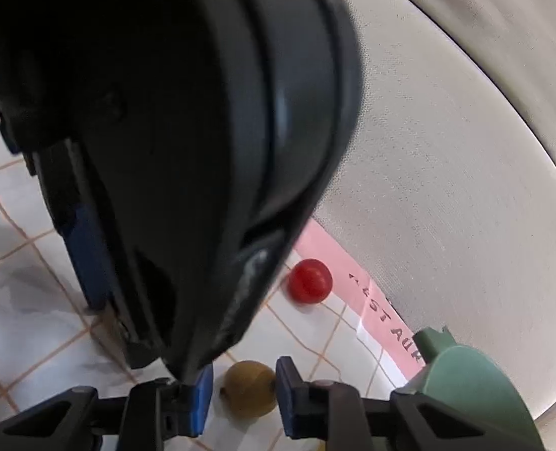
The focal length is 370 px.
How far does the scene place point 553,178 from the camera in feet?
1.28

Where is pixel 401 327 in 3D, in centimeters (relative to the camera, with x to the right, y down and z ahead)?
(12.2, 9.6, 34.8)

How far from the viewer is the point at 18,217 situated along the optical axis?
0.15 metres

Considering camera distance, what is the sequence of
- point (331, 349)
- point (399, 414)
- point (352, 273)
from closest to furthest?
point (399, 414)
point (331, 349)
point (352, 273)

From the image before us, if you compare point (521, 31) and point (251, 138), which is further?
point (521, 31)

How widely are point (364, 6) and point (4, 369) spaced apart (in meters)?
0.48

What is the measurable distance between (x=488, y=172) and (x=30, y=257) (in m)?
0.43

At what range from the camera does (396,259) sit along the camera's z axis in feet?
1.31

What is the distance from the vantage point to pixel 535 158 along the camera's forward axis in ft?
1.28

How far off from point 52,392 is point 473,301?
1.360 ft

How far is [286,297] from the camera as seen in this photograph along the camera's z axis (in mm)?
251

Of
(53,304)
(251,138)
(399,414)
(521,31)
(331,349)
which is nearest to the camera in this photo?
(251,138)

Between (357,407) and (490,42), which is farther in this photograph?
(490,42)

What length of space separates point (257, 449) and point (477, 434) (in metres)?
0.12

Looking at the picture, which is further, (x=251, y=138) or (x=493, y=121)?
(x=493, y=121)

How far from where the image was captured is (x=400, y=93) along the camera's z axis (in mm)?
393

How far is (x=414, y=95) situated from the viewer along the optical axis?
39.2cm

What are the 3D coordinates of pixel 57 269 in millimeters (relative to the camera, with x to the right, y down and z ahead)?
(-98, 17, 149)

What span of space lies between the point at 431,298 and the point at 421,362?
8.7 centimetres

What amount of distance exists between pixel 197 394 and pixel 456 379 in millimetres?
180

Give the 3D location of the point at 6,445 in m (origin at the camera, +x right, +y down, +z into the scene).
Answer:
(-0.051, 0.040, 0.049)

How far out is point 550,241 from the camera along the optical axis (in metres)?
0.38

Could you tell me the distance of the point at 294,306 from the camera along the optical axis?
25.0 centimetres
